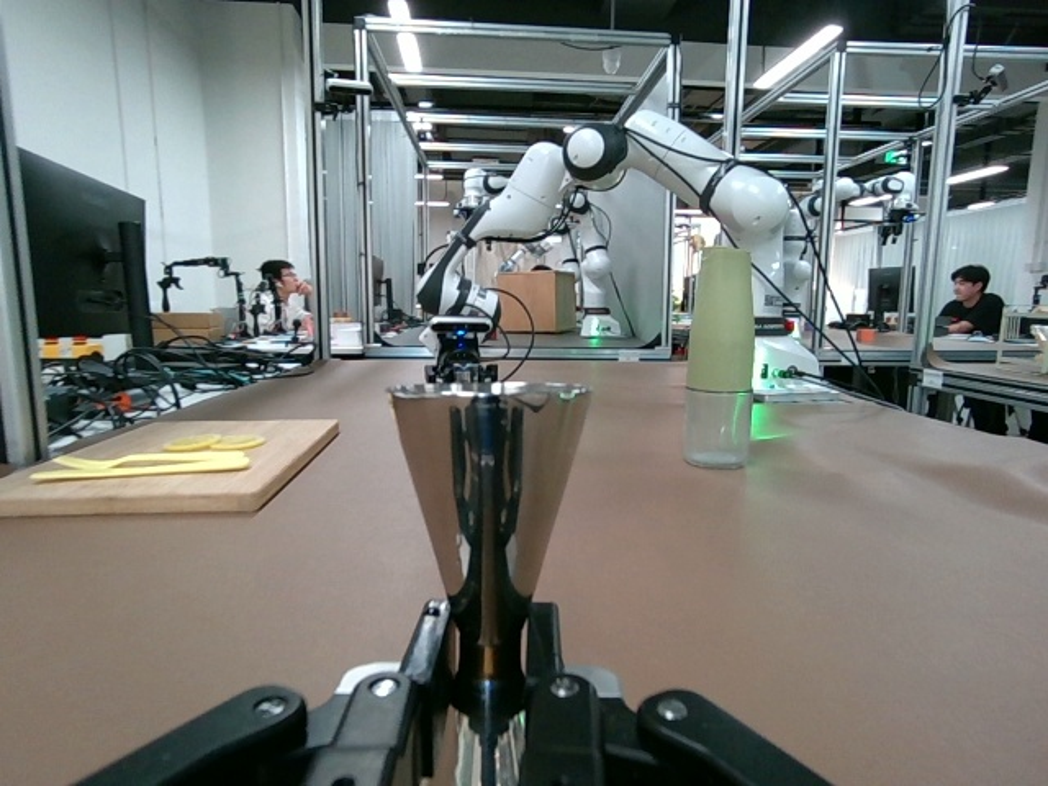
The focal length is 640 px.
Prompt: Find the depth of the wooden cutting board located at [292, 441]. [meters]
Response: It's 0.719 meters away.

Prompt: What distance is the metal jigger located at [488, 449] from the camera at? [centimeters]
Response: It's 11.3 centimeters away.

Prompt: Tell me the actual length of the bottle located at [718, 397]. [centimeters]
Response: It comes to about 23.1 centimeters.

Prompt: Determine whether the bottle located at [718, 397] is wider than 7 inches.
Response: no

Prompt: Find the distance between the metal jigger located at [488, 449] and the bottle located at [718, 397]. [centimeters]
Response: It's about 59.4 centimeters.

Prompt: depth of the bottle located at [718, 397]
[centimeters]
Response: Roughly 67.0 centimeters from the viewpoint.

